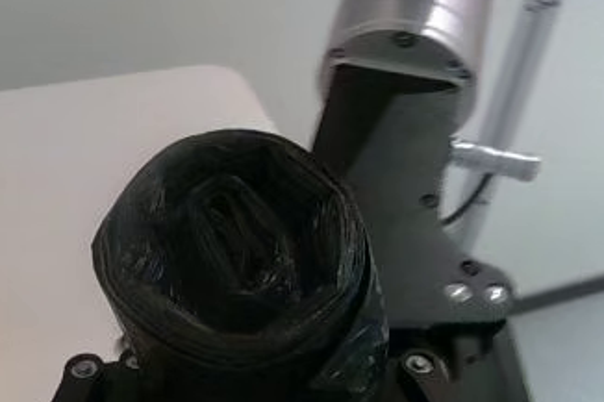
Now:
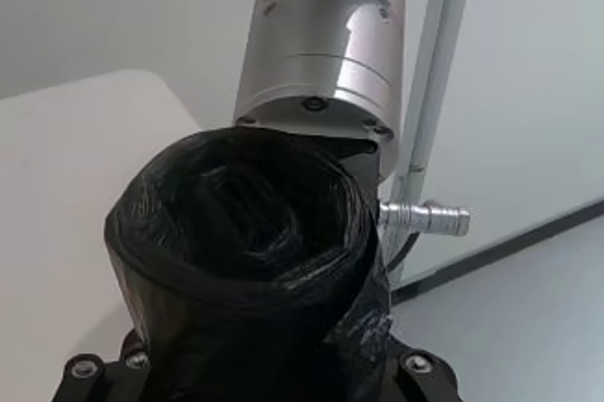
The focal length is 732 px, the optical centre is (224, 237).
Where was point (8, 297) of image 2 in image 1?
[77, 259]
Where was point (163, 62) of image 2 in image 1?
[245, 64]
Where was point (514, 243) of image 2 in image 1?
[572, 290]
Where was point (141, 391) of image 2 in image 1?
on the gripper
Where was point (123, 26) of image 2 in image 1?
[211, 26]
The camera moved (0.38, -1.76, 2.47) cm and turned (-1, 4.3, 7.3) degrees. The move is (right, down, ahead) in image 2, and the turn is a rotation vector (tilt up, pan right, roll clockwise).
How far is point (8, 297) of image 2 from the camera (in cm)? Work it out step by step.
Same point in image 1: (77, 259)
Lens distortion: small
Without the rotation = (77, 259) rotated by (1, -4.3, -7.3) degrees = (22, 269)
Disparity in y = 269 - 297 = -28 px
Pixels from centre = 269 - 237 = 32 px
Depth = (focal length × move down - pixels from centre × move ahead) / disparity = (732 × (-1.76) - 32 × 2.47) / (-28) = (-1288.32 - 79.04) / (-28) = -1367.36 / (-28) = 48.8 cm
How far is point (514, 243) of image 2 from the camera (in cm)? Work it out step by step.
Same point in image 1: (572, 290)
Lens distortion: small
Without the rotation = (572, 290) rotated by (1, -4.3, -7.3) degrees = (510, 236)
Disparity in y = 236 - 243 = -7 px, too small to triangulate
Depth by eye ≈ 182.0 cm
